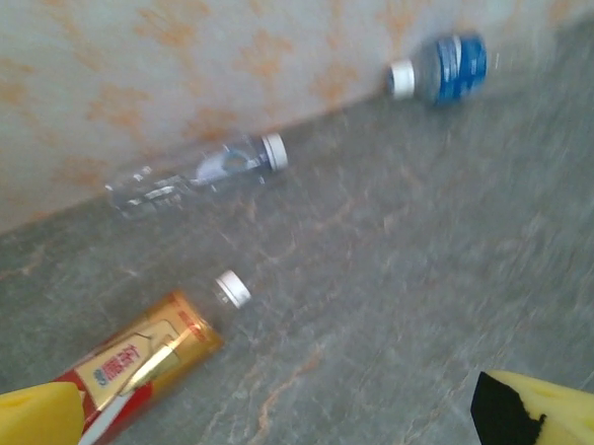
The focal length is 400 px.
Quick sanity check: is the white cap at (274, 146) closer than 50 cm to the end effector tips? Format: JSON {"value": true}
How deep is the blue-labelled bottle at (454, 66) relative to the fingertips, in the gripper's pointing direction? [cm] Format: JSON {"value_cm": 36.8}
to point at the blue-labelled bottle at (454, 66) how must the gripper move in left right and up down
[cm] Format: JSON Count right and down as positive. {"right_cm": 17.7, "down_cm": -6.0}
